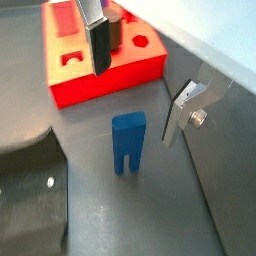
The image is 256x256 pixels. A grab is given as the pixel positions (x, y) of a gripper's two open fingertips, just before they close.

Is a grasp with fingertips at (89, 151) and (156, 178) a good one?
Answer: No

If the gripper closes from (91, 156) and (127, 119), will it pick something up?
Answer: No

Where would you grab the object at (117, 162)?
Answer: [[102, 150], [152, 129]]

